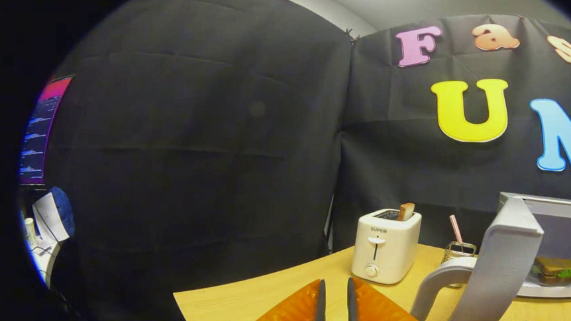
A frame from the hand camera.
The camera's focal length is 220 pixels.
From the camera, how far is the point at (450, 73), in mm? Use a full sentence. Looking through the camera, the point at (450, 73) is about 640 mm away.
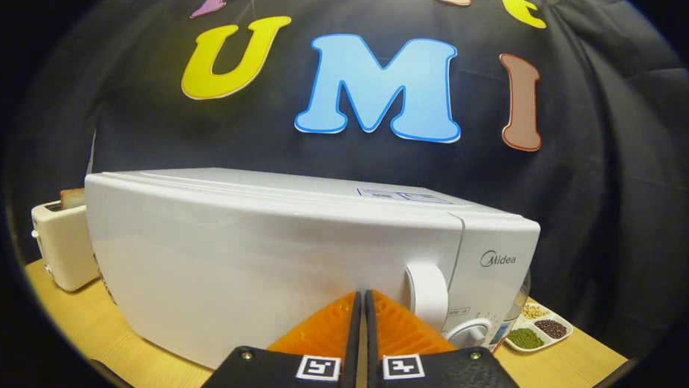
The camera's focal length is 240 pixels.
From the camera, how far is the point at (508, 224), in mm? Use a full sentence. Looking through the camera, the point at (508, 224) is about 125 mm away.
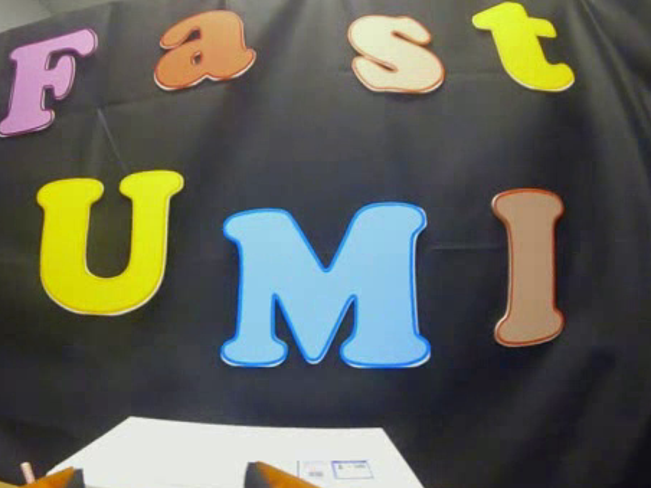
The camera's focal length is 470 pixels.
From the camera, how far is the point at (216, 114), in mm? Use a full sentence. Looking through the camera, the point at (216, 114) is about 872 mm away.
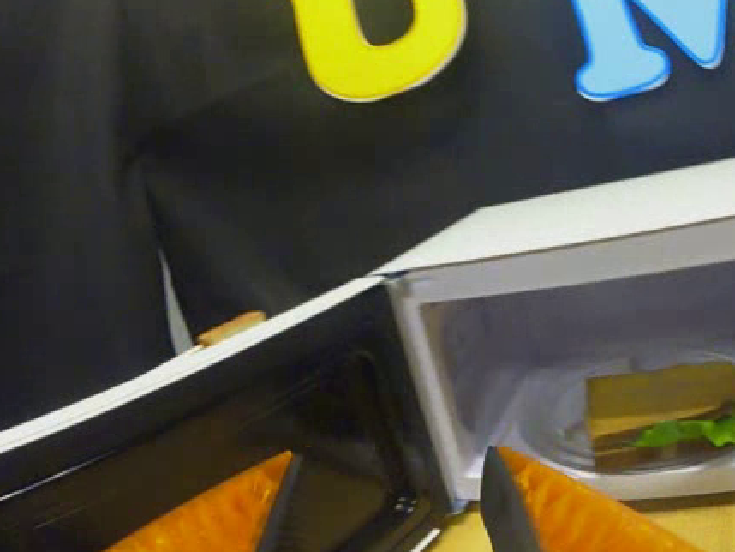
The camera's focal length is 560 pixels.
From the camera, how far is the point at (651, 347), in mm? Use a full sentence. Looking through the camera, the point at (651, 347) is about 519 mm away.
